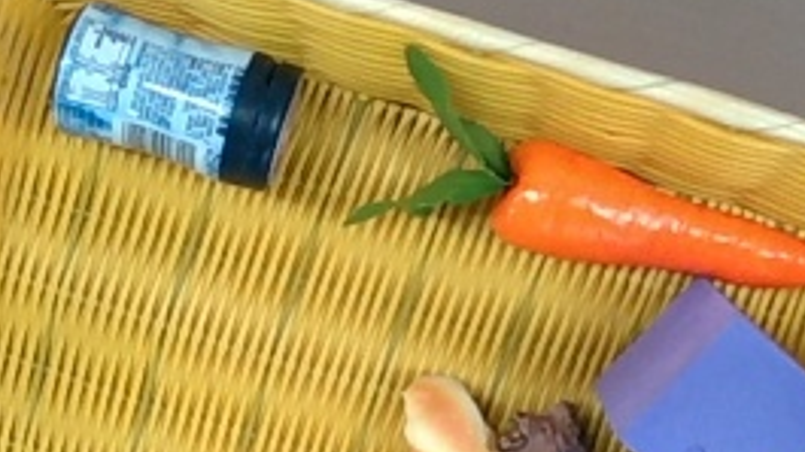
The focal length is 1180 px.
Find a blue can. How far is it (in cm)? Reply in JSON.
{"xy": [192, 101], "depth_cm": 40.0}
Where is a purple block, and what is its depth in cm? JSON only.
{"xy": [712, 404], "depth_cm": 42.4}
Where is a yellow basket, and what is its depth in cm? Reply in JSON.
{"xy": [110, 359], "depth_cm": 47.8}
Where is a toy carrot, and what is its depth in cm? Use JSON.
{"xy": [575, 207], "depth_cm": 42.9}
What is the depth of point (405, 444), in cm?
48.7
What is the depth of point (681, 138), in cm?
41.5
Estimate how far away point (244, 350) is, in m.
0.479
